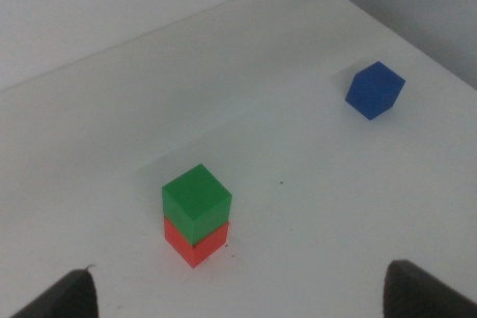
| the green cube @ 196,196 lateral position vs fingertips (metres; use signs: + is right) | -0.03 |
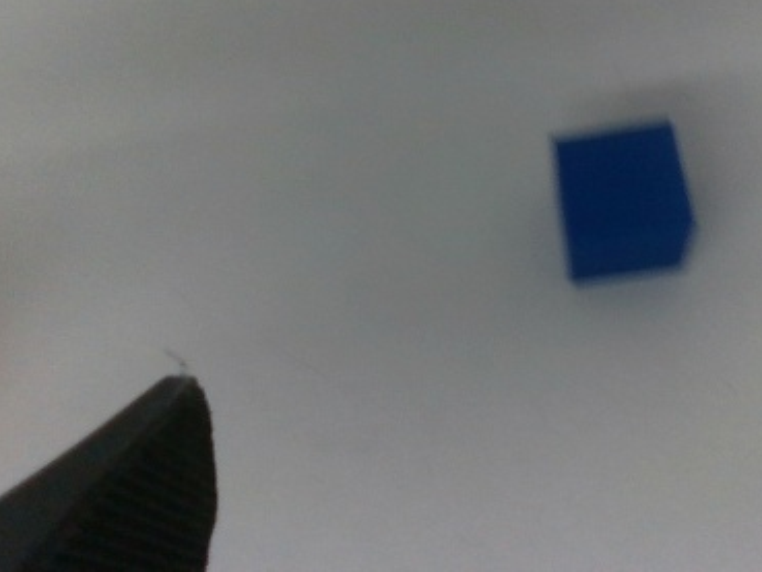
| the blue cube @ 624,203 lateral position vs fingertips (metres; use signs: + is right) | 0.06 |
